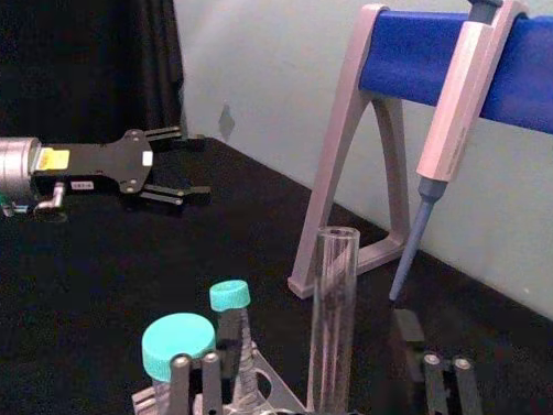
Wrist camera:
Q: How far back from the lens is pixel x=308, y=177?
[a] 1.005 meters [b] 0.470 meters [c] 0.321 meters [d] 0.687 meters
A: d
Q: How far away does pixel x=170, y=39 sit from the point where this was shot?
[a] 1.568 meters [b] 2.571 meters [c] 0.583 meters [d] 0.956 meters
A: d
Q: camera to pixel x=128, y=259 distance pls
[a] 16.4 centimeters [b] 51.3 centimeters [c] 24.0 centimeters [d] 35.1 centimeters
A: b
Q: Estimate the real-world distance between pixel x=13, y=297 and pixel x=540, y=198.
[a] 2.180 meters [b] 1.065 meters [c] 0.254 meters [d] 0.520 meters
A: d
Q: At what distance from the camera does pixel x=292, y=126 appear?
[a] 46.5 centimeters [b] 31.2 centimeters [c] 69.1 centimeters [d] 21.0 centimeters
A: c
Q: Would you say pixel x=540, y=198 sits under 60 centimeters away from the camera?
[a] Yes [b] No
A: a
